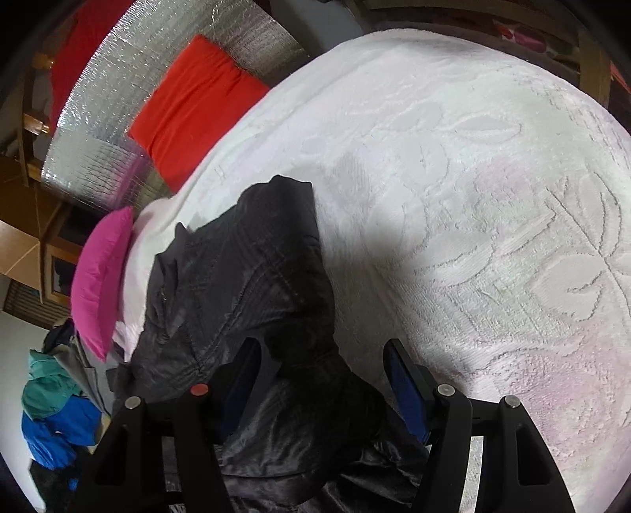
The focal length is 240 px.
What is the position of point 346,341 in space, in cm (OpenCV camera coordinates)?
(1.8, 4.2, 15.5)

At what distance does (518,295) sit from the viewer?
0.321ft

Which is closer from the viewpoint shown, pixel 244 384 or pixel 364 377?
pixel 244 384

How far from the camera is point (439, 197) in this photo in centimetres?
14.0

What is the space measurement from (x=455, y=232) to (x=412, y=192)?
43 millimetres

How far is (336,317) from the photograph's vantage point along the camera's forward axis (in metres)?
0.16

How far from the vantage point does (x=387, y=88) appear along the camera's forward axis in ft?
0.65

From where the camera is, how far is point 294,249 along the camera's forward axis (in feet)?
0.44

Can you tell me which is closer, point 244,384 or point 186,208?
point 244,384

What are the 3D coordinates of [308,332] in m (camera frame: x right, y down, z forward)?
(-0.005, 0.025, 0.110)

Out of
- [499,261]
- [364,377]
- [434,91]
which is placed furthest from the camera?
[434,91]

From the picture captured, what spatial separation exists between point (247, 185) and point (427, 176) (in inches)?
8.57

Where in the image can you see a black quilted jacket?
(252, 284)

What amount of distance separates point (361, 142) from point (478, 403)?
212 millimetres

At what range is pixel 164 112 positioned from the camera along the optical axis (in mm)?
477

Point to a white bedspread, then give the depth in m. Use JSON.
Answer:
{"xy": [492, 197], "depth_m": 0.117}

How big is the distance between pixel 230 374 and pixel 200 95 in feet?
2.28

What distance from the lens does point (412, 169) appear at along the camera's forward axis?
6.17 inches

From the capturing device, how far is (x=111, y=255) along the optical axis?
0.41m
